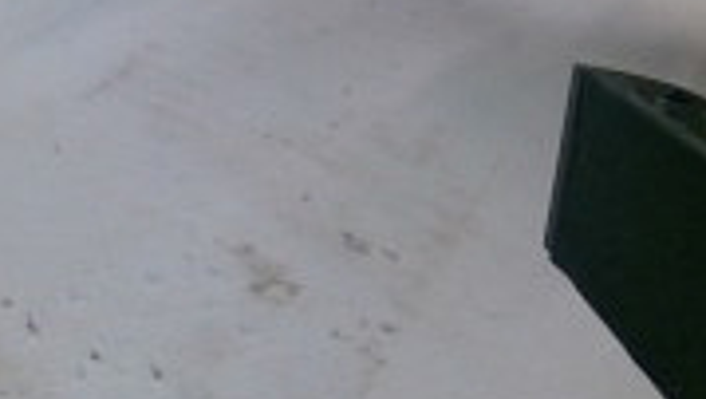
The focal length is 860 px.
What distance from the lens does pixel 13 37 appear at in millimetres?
279

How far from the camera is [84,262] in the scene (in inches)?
8.03

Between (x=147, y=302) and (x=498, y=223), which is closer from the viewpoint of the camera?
(x=147, y=302)

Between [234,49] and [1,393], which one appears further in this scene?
[234,49]

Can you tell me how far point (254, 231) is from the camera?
0.232 m

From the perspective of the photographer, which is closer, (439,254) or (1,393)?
(1,393)

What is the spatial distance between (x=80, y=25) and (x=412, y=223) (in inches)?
5.52

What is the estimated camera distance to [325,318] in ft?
0.701

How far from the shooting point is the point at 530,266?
0.831 ft

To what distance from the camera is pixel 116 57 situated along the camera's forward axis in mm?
285

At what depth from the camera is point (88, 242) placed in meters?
0.210

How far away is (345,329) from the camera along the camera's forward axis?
0.697 ft

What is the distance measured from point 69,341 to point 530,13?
0.290 m

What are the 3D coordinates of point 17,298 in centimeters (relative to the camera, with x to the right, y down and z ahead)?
(-7.6, 2.3, 18.9)

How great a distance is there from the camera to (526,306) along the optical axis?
0.239 metres

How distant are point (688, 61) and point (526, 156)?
14.4 cm

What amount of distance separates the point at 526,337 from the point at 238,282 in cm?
7.2

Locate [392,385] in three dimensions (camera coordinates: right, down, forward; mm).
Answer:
(7, 41, 203)

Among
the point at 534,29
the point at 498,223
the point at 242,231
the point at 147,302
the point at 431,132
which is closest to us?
the point at 147,302

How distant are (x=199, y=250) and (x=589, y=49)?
0.234 metres

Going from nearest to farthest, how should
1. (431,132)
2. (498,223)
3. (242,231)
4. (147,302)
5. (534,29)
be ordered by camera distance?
(147,302)
(242,231)
(498,223)
(431,132)
(534,29)

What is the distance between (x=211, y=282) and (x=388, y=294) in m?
0.046

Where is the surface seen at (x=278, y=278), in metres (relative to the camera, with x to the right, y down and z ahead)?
(-0.020, 0.020, 0.220)
